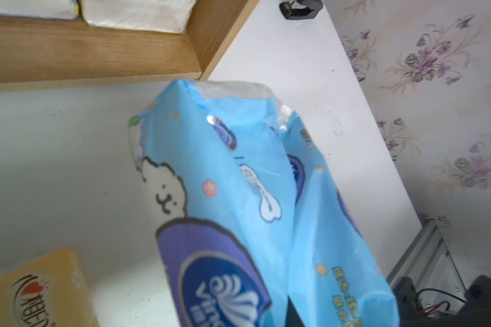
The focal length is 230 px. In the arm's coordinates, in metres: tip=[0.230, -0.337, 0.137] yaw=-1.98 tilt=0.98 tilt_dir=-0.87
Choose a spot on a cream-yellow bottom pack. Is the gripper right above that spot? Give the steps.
Cream-yellow bottom pack: at (19, 324)
Spot straight below the gripper: (163, 278)
Error right in the picture ≈ -0.080 m
Error up in the picture ≈ -0.014 m
Picture right, in the arm's axes = (cos(yaw), sin(yaw)) = (cos(-1.98), sin(-1.98)) = (-0.398, -0.917)
Picture up, in the arm's axes = (-sin(yaw), cos(yaw)) = (0.917, -0.398)
Move = error right * picture right + error up * picture up = -0.080 * (-0.398, -0.917) + (-0.014) * (0.917, -0.398) = (0.019, 0.079) m
New position = tip + move = (0.230, -0.337) + (0.019, 0.079) = (0.249, -0.258) m
Distance to move = sqrt(0.019^2 + 0.079^2) = 0.081 m
Lined up (within 0.02 m)? 0.081 >= 0.02, so no
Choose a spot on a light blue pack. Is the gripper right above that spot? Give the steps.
Light blue pack: at (203, 179)
Spot straight below the gripper: (163, 278)
Error right in the picture ≈ -0.033 m (measured in the arm's xy plane; from this camera angle, the point appears right of the landing spot)
Error up in the picture ≈ 0.035 m
Picture right, in the arm's axes = (cos(yaw), sin(yaw)) = (cos(-1.98), sin(-1.98)) = (-0.398, -0.917)
Picture up, in the arm's axes = (-sin(yaw), cos(yaw)) = (0.917, -0.398)
Move = error right * picture right + error up * picture up = -0.033 * (-0.398, -0.917) + 0.035 * (0.917, -0.398) = (0.045, 0.016) m
New position = tip + move = (0.230, -0.337) + (0.045, 0.016) = (0.275, -0.321) m
Distance to move = sqrt(0.045^2 + 0.016^2) = 0.048 m
Lined up (within 0.02 m)? 0.048 >= 0.02, so no
